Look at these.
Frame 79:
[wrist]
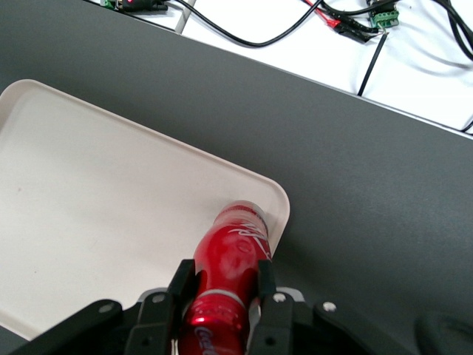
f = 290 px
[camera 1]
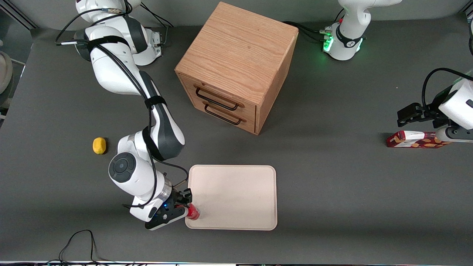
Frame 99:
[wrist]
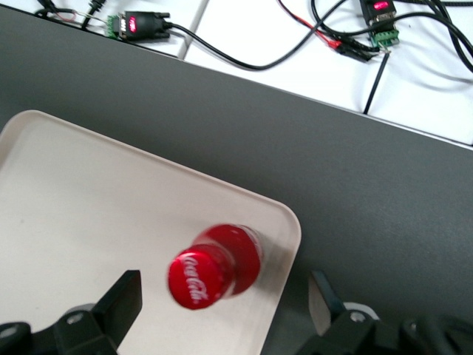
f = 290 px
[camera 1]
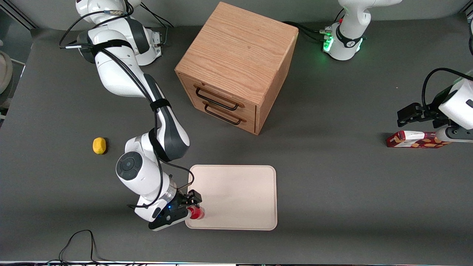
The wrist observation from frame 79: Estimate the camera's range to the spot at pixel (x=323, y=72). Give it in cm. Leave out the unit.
34.2
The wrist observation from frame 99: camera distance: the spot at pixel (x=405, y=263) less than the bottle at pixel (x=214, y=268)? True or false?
false
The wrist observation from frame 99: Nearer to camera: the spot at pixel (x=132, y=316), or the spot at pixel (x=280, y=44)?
spot at pixel (x=132, y=316)
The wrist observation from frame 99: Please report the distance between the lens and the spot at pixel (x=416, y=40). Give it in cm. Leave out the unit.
33.9
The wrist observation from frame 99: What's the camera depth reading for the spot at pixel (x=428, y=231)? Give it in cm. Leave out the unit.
29.7
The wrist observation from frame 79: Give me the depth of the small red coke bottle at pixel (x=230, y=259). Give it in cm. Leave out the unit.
14.3
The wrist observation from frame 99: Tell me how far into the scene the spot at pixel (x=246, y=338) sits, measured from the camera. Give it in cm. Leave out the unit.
29.2
